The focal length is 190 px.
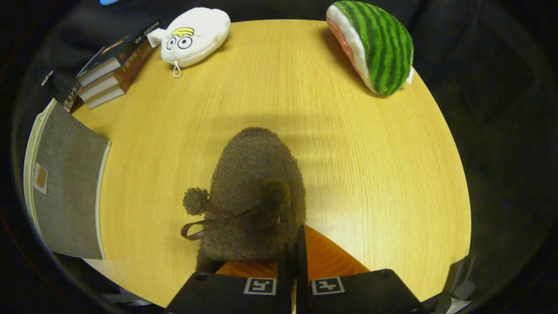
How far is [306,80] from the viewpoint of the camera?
30.2 centimetres

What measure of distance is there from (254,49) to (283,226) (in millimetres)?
404

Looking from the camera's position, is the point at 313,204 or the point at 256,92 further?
the point at 256,92

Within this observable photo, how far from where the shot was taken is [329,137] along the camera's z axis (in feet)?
0.826

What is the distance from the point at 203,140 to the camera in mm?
261

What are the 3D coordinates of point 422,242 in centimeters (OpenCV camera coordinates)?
(18.7, 13.4, 17.7)

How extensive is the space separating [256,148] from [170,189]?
0.167m

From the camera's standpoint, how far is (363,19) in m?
0.208

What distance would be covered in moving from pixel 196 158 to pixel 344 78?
28.8 centimetres

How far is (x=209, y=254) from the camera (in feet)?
0.349

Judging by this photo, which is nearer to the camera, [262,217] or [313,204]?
[262,217]

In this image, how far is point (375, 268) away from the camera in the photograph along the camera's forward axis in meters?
0.173

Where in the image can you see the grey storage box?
(65, 185)

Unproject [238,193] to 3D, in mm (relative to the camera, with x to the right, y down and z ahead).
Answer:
(-29, 29, 131)

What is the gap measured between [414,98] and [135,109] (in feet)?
1.822

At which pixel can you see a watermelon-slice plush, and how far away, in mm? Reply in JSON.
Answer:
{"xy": [377, 46], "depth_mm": 213}

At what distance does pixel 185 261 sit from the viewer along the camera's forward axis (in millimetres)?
191

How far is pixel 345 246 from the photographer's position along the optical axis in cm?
19.0

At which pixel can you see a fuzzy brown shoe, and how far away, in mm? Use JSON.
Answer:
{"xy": [254, 179], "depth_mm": 136}

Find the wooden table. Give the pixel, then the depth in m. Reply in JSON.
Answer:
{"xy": [382, 167], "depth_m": 0.228}

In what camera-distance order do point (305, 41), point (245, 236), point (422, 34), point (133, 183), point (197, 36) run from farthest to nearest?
point (422, 34)
point (305, 41)
point (197, 36)
point (133, 183)
point (245, 236)

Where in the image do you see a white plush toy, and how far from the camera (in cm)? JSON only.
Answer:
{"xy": [193, 36], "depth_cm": 27.5}
